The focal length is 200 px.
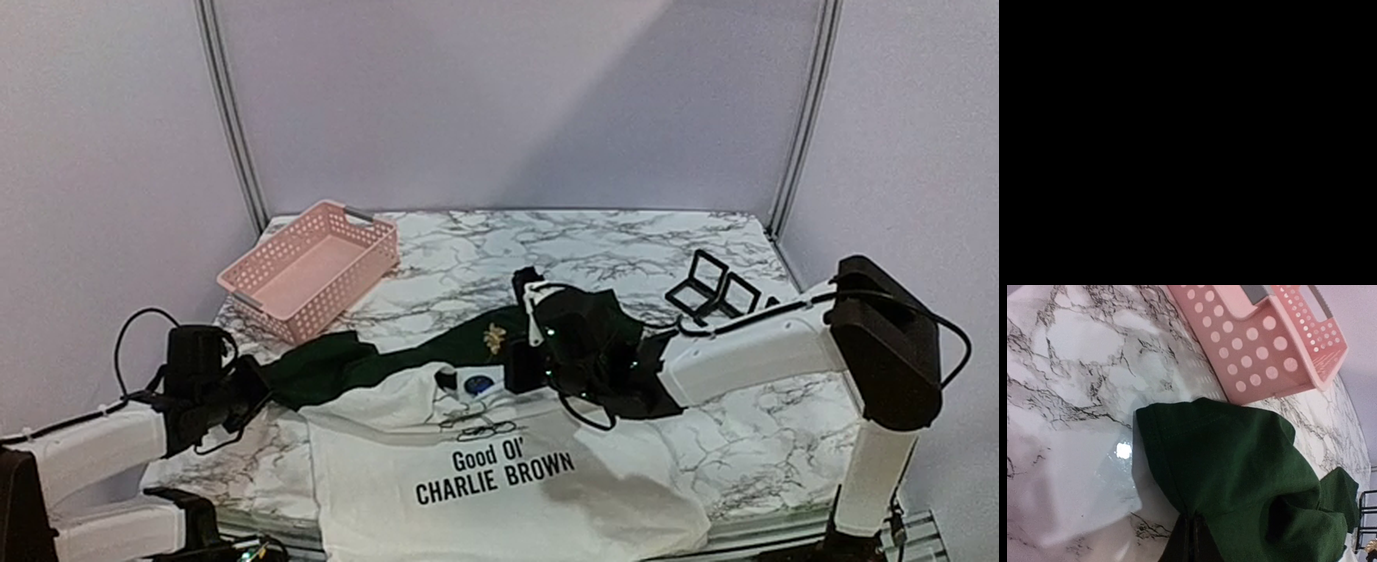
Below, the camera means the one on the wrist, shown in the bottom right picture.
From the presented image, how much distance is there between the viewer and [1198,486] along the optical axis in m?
0.11

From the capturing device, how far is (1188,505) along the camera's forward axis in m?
0.10

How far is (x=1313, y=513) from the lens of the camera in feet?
0.52

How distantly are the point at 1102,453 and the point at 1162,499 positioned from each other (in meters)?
0.05

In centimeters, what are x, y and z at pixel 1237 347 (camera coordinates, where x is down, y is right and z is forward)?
(-5.3, 3.5, 13.4)

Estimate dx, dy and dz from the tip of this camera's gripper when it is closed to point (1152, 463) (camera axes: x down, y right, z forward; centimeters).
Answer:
(-2.6, -2.3, 2.6)

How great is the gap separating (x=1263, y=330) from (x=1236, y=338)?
0.02 meters

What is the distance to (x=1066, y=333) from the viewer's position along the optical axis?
106mm

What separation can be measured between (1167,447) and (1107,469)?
0.04m

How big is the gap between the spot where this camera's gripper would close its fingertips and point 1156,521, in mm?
34

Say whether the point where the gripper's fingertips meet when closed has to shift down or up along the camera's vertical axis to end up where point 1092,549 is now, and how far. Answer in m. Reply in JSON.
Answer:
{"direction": "down", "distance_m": 0.023}

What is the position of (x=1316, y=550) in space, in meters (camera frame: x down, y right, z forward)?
(0.123, 0.118, 0.131)

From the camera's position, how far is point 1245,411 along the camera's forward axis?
154mm

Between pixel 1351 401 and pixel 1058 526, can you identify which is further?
pixel 1351 401

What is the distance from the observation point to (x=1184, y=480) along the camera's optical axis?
0.362 ft

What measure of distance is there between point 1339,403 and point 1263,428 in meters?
0.41

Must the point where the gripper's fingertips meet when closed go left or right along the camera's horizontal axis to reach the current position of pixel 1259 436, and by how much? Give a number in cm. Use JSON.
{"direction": "right", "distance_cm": 5.4}

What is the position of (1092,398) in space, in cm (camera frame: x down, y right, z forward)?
(-1.3, -6.0, 11.0)

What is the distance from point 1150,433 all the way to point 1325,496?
29.9 cm

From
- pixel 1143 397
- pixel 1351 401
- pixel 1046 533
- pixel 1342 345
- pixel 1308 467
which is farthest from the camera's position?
pixel 1351 401

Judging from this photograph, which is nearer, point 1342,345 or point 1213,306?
point 1213,306

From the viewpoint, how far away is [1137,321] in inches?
5.42

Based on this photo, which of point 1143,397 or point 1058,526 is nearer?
point 1058,526

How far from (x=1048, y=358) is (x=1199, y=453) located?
0.11 meters

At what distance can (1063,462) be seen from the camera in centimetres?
9.3

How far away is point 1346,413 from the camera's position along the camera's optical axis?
430 mm

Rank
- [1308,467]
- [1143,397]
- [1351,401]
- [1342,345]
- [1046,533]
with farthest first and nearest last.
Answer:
[1351,401]
[1342,345]
[1308,467]
[1143,397]
[1046,533]
